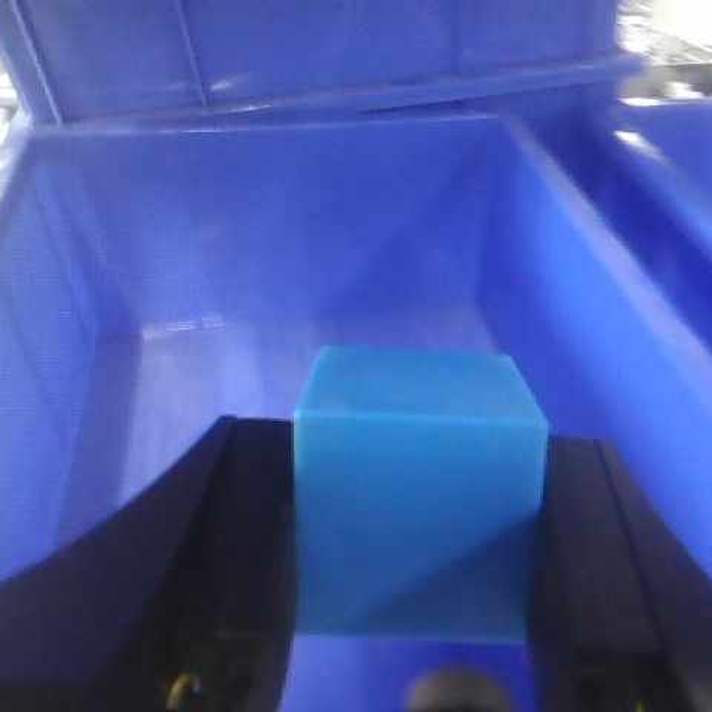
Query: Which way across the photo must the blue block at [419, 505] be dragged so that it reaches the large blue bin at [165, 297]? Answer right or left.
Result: Left
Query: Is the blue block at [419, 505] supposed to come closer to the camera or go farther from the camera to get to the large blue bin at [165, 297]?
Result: Farther
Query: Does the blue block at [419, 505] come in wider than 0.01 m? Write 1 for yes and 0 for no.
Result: 1
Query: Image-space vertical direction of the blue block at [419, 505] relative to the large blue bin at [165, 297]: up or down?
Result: Down
